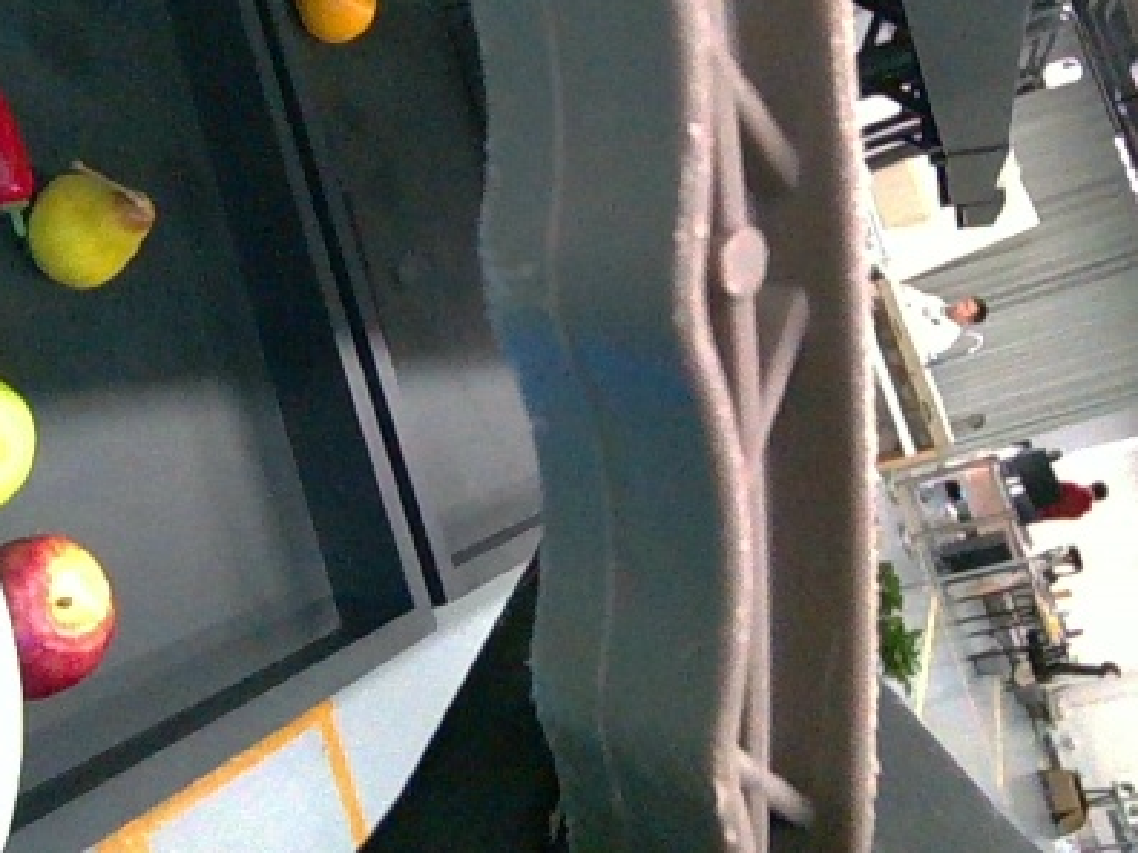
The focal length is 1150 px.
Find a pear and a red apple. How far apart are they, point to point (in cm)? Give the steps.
Pear: pixel (90, 222), depth ≈ 69.0 cm
Red apple: pixel (58, 590), depth ≈ 57.7 cm
Offset across the image ≈ 19.6 cm
Depth offset = 69.0 − 57.7 = 11.3 cm
Straight-line distance = √(offset across the image² + depth offset²) = √(19.6² + 11.3²) = 22.6 cm
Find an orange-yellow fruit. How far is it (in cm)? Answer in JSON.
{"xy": [340, 1], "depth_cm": 116.4}
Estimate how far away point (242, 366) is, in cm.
88.2
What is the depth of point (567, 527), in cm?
6.7
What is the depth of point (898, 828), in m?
0.068
